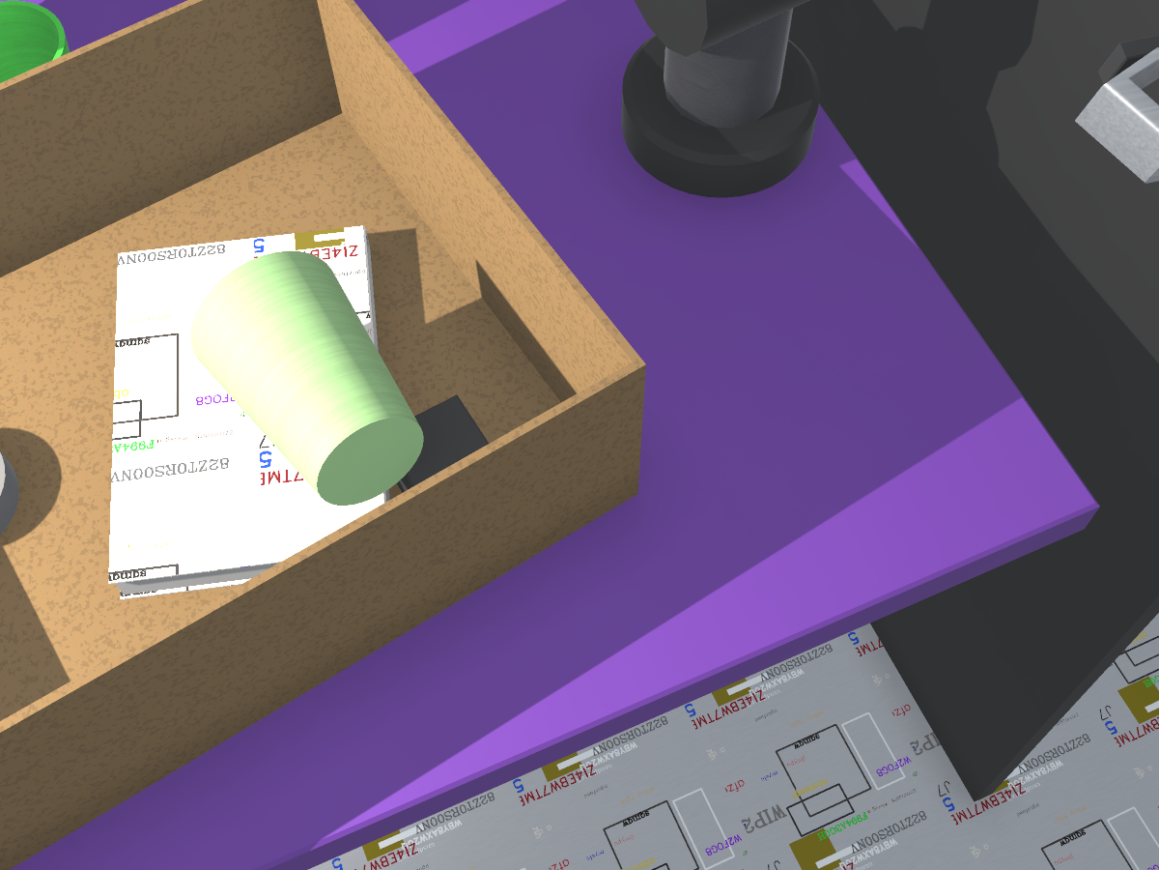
Prompt: Which one is less deep in the scene, the surface at (564, 270) or the surface at (835, 665)?
Response: The surface at (564, 270) is the nearer one.

Prompt: Measure how much further back the surface at (965, 178) is relative to the surface at (187, 469).
Response: 23.9 cm more distance.

Prompt: I'd like to know the distance between the surface at (607, 352) and the surface at (193, 478).
Response: Somewhere around 21.5 cm.

Prompt: camera distance: the surface at (193, 478) less than the surface at (35, 807)?
Response: no

